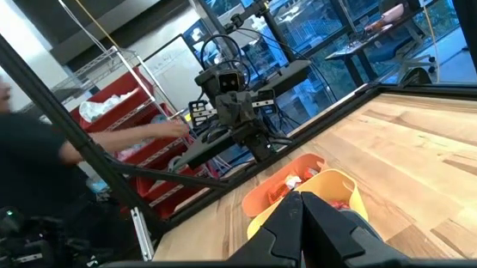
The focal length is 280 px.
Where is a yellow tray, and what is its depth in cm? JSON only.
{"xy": [332, 185], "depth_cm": 41.6}
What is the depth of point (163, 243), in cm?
72.1
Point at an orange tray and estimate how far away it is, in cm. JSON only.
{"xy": [255, 203], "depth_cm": 51.4}
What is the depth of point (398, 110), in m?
0.607
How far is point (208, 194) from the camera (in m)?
0.792
